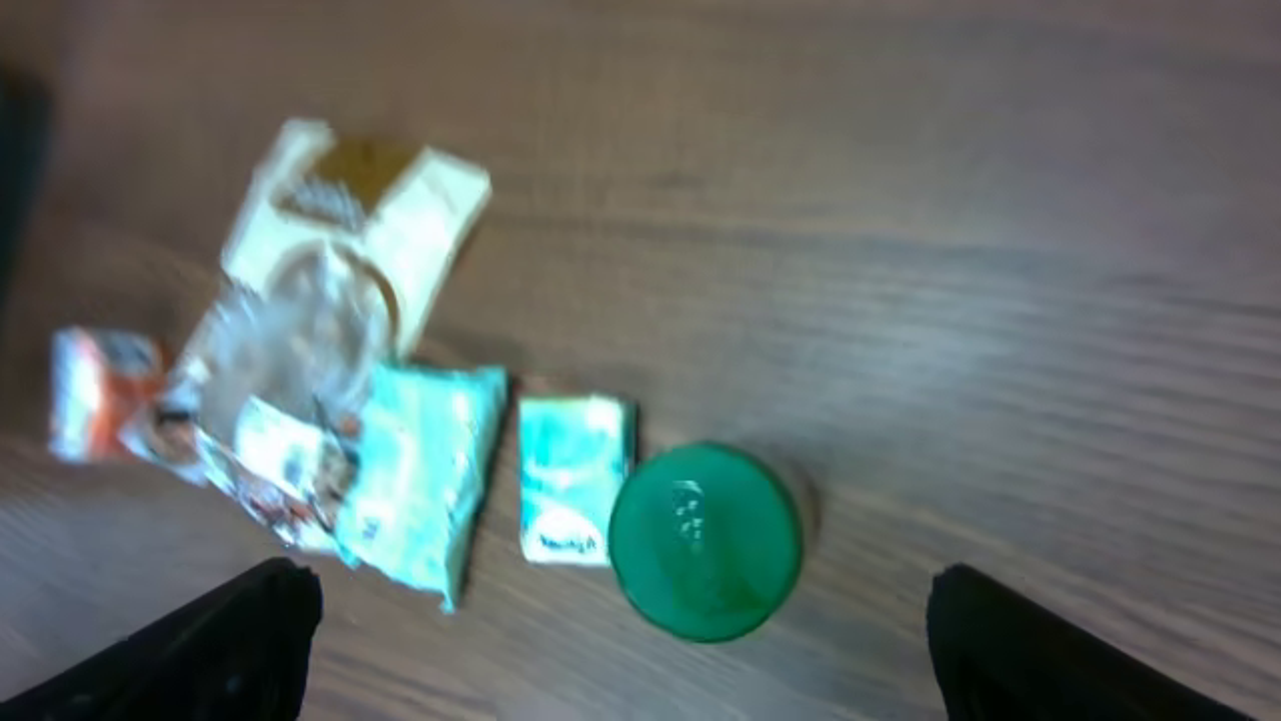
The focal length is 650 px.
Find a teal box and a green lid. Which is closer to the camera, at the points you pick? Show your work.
Teal box: pixel (575, 429), depth ≈ 29.7 cm
Green lid: pixel (705, 523), depth ≈ 21.8 cm
Depths: 21.8 < 29.7
Closer to the camera: green lid
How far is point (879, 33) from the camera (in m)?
0.301
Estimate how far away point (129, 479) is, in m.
0.428
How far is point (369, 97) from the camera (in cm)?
39.7
